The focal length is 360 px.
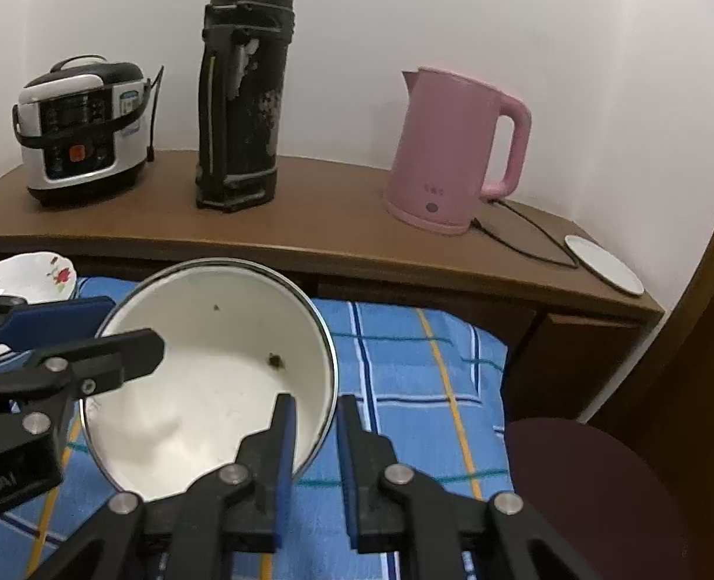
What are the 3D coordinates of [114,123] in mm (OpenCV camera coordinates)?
(-313, -232, 361)

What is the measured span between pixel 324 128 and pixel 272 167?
28.6 cm

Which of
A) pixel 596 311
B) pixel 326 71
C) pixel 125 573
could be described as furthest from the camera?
pixel 326 71

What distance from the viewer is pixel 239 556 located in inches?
6.59

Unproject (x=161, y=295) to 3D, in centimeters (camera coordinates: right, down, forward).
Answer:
(-8.9, 0.2, 14.7)

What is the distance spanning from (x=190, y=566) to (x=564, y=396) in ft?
2.541

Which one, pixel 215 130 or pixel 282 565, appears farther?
pixel 215 130

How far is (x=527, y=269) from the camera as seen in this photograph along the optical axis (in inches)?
19.21

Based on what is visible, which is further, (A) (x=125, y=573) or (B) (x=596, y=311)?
(B) (x=596, y=311)

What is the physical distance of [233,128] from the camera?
38.2cm

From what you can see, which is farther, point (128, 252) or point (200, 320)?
point (128, 252)

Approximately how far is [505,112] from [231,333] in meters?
0.486

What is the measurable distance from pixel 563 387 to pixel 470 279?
1.244 ft

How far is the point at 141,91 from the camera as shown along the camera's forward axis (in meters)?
0.396

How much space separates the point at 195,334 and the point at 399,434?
0.617ft

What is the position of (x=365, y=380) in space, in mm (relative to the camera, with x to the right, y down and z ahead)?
(8, 81, 315)

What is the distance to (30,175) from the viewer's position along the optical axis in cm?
33.5

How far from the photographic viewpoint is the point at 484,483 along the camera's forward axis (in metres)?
0.249

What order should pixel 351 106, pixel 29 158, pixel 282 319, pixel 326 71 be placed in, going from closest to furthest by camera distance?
1. pixel 282 319
2. pixel 29 158
3. pixel 326 71
4. pixel 351 106

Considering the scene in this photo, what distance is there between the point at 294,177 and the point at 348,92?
0.752ft

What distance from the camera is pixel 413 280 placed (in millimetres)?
429

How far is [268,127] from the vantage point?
1.360 feet

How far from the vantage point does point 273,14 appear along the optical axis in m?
0.319
